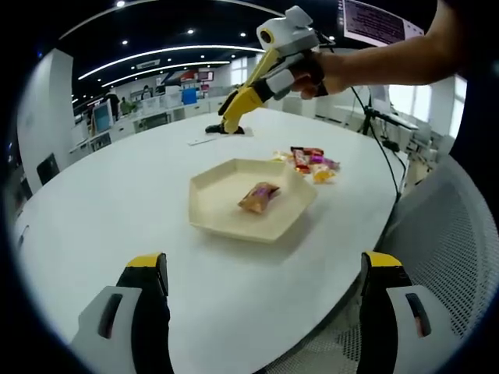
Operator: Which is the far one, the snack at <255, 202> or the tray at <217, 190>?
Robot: The tray
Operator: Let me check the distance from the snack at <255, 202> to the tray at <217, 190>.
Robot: 0.09 m
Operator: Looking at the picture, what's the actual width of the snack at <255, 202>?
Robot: 0.04 m
